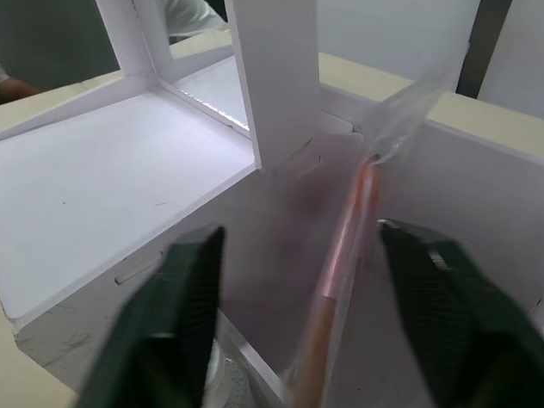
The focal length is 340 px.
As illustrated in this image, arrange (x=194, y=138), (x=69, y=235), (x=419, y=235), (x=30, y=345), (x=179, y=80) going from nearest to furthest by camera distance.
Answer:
(x=419, y=235), (x=30, y=345), (x=69, y=235), (x=194, y=138), (x=179, y=80)

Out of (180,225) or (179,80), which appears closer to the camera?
(180,225)

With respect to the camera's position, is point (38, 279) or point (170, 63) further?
point (170, 63)

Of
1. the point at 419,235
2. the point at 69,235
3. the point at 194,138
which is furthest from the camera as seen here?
the point at 194,138

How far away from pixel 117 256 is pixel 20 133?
15.4 centimetres

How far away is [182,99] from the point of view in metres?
0.23

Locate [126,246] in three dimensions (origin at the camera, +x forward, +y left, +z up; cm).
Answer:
(12.5, 5.3, -1.6)

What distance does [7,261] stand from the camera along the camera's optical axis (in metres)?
0.13

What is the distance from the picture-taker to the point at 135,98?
240 millimetres

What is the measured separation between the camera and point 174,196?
15.0 centimetres

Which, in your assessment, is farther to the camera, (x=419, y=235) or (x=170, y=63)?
(x=170, y=63)

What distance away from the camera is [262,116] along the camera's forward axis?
131 mm

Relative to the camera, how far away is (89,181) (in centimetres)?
16.8

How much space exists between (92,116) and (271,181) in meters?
0.15

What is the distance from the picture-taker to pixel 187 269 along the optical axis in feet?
0.23

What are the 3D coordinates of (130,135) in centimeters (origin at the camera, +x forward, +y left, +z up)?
(20.1, 8.4, 4.1)

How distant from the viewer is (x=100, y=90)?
0.23 meters

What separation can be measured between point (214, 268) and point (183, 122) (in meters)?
0.14

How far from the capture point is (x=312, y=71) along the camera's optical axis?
0.14 meters

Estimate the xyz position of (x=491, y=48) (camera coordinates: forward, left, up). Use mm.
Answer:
(505, -334, 237)

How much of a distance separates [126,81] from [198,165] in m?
0.12

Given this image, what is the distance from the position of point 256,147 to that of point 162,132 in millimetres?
87

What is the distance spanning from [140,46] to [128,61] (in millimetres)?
14
